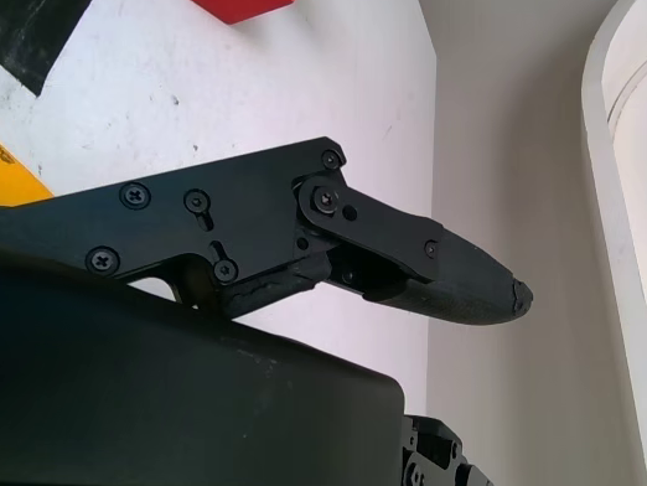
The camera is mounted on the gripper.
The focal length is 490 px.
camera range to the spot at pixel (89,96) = 22.0 cm
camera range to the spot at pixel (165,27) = 26.8 cm
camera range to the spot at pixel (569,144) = 83.3 cm
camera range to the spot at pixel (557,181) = 80.8 cm
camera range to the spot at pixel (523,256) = 76.7 cm
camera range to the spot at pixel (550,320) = 70.8 cm
